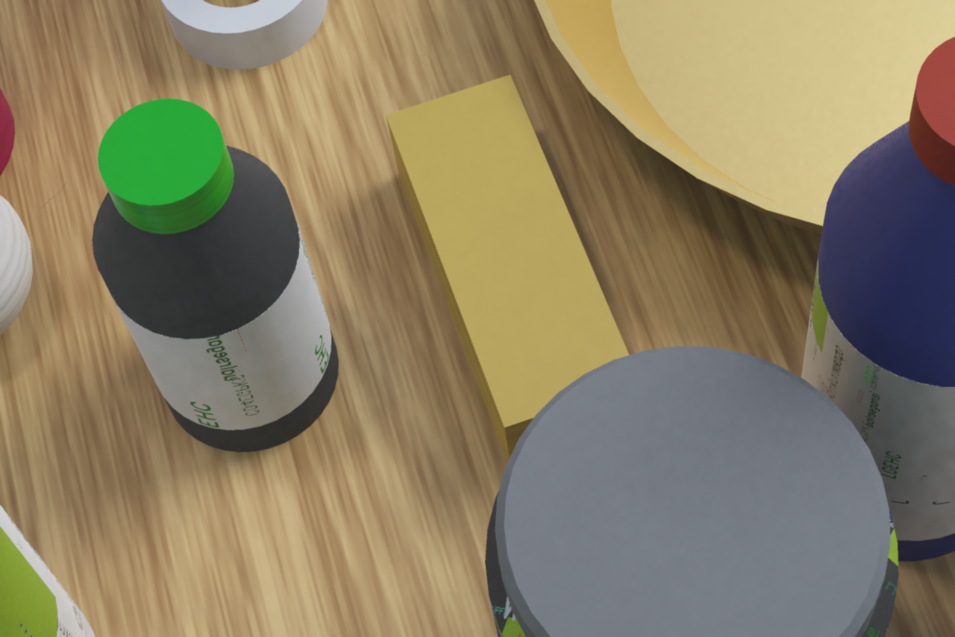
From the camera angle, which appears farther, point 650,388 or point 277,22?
point 277,22

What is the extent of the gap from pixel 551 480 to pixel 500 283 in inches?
5.36

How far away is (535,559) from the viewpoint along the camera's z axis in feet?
1.300

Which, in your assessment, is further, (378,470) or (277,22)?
(277,22)

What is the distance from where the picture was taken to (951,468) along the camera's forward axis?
0.466 metres

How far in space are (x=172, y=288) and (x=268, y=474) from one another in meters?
0.089

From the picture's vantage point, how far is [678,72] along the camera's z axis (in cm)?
59.4

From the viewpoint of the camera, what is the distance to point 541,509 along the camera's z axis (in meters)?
0.401

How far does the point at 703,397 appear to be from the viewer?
41.0 centimetres

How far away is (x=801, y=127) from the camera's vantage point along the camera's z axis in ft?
1.908

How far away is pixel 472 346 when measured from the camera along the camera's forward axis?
0.528m

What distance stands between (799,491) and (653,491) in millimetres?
30

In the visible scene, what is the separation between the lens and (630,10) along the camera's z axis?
60.7 centimetres

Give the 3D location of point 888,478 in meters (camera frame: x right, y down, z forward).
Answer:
(0.100, 0.039, 0.476)

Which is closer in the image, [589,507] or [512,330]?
[589,507]

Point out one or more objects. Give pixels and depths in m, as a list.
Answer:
- bottle (212, 279): 0.475 m

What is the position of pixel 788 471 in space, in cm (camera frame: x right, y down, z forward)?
(6.4, 3.1, 40.1)

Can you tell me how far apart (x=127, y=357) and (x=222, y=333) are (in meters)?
0.087
